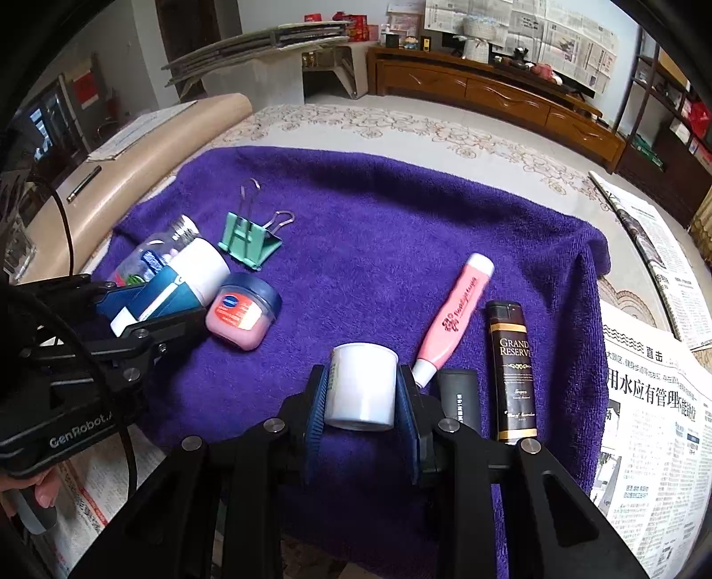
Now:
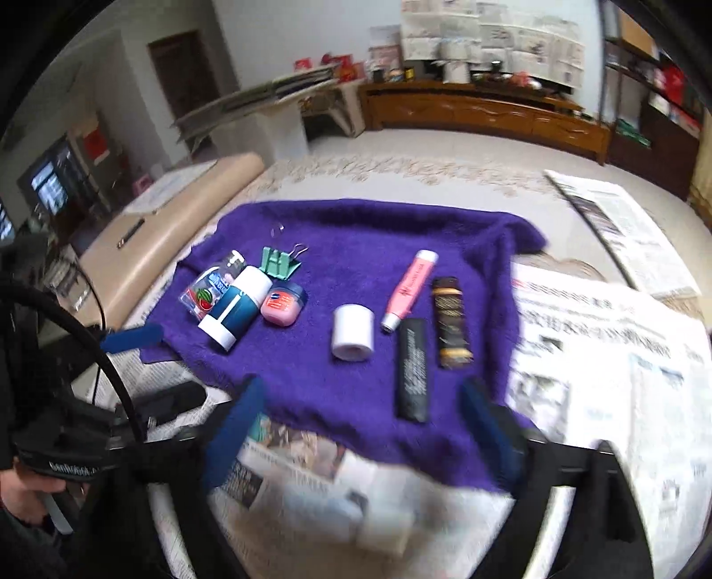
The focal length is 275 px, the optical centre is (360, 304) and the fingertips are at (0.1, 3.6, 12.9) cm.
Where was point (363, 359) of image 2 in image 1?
[377, 432]
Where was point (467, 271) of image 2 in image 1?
[529, 292]
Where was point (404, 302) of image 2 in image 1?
[448, 340]
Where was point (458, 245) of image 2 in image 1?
[516, 250]
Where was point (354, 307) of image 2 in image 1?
[369, 348]
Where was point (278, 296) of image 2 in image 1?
[235, 303]
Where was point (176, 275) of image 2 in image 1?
[111, 246]
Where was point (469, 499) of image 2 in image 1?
out of view
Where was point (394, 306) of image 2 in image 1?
[432, 346]
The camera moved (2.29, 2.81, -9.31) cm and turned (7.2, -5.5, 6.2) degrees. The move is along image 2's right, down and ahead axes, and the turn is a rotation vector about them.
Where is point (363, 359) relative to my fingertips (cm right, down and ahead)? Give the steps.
In image 1: (377, 432)
Lens distortion: small
With the camera's turn undone = (377, 432) rotated by (-7.2, 5.5, -6.2) degrees = (423, 475)
Disparity in y = 475 − 359 = 116 px
Pixels from centre = 475 − 304 = 171 px
Depth = (focal length × move down − pixels from centre × move ahead) ÷ disparity = (275 × 2.81 − 171 × (-9.31)) ÷ 116 = (772.75 − (-1592.01)) ÷ 116 = 2364.76 ÷ 116 = 20.4 cm
Right of the camera = (x − centre x) × depth ÷ focal length = (363 − 360) × 20.4 ÷ 275 = 0.2 cm
Down from the camera = (y − centre y) × depth ÷ focal length = (359 − 304) × 20.4 ÷ 275 = 4.1 cm
From the fingertips = (right, down, depth) − fingertips = (0.2, 4.1, 20.4) − (0.1, 3.6, 12.9) = (0.1, 0.5, 7.5) cm
Is that point where the fingertips would close? no
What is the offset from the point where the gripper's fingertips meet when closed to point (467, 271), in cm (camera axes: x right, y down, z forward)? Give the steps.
In image 1: (529, 292)
Lens distortion: too large to triangulate
Depth ≈ 23.1 cm
Right of the camera ≈ 9.6 cm
Down from the camera ≈ -2.9 cm
From the fingertips = (right, down, depth) − fingertips = (9.6, -2.9, 23.1) − (0.1, 3.6, 12.9) = (9.5, -6.5, 10.2) cm
Is that point where the fingertips would close? no
